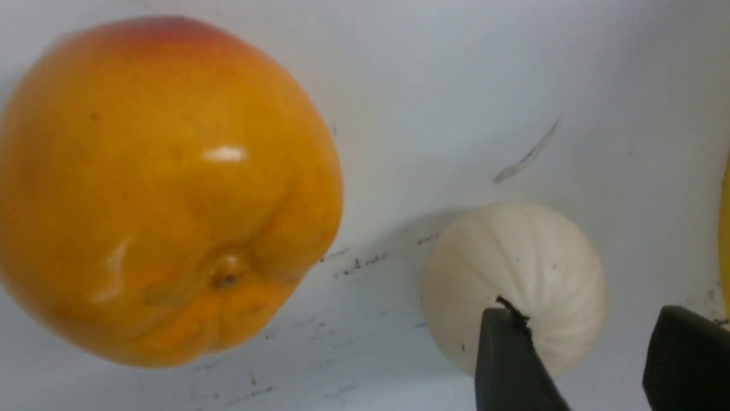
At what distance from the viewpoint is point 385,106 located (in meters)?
0.171

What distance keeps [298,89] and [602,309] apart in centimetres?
9.9

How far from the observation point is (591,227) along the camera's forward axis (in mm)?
171

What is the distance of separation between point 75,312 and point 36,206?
0.022 m

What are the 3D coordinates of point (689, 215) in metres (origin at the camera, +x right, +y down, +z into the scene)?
(0.100, 0.003, 0.169)

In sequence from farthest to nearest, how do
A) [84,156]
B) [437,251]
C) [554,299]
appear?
[437,251], [554,299], [84,156]

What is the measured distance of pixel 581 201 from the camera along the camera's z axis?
6.72 inches

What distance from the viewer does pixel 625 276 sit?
0.172 m

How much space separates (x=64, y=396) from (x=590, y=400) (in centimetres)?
17.8

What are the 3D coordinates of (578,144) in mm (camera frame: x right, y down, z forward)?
(65, -19, 169)

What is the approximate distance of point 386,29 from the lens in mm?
168

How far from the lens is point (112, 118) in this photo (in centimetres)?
10.4

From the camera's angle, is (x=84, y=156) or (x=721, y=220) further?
(x=721, y=220)

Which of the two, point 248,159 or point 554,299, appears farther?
point 554,299

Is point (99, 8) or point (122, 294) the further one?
point (99, 8)

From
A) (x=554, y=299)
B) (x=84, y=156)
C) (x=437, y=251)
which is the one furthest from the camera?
(x=437, y=251)

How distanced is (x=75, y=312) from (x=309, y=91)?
0.307 feet

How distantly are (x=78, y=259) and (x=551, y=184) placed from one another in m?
0.131

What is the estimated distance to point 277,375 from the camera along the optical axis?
7.28 inches

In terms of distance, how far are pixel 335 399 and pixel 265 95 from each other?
111mm

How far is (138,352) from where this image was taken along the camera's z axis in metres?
0.121

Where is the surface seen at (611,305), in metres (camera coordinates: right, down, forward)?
(0.078, 0.032, 0.174)

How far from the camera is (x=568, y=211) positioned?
17.1 cm
